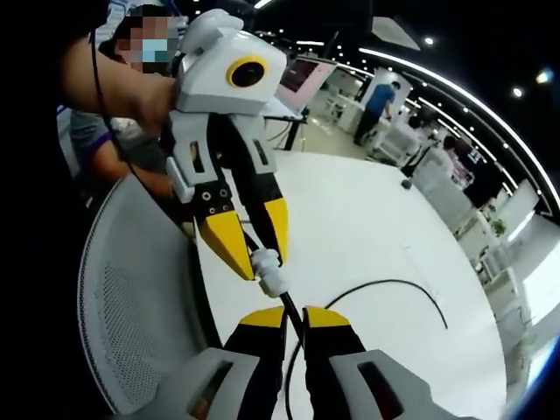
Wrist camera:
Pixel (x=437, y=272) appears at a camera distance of 504 millimeters.
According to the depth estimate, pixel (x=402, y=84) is 3745 millimeters from the camera.
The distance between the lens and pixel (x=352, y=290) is 369 millimeters.
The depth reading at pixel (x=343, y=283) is 376 millimeters.
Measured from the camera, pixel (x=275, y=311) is 95 millimeters away.
